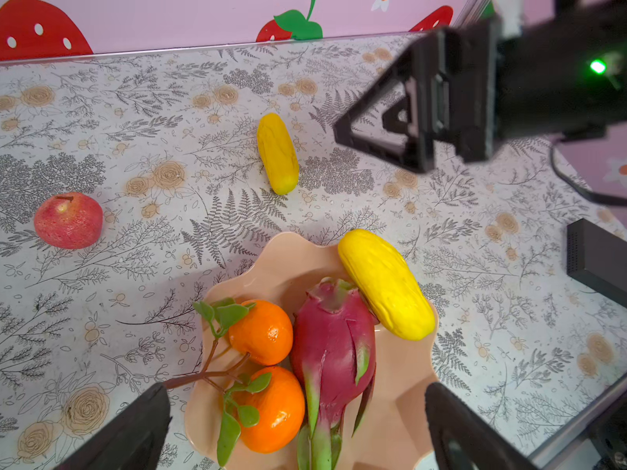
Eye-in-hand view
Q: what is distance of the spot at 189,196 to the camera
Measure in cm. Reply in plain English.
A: The camera is separated from the spot at 189,196 by 35 centimeters.
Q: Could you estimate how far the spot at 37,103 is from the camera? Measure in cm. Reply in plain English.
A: The spot at 37,103 lies at roughly 36 centimeters from the camera.
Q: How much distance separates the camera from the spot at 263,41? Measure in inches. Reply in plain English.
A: From where the picture was taken, the spot at 263,41 is about 21 inches away.
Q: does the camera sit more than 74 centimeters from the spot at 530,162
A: No
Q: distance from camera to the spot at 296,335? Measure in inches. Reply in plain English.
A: From the viewpoint of this photo, the spot at 296,335 is 9 inches away.
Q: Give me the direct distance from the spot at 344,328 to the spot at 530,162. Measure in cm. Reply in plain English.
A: The actual distance between the spot at 344,328 and the spot at 530,162 is close to 52 centimeters.
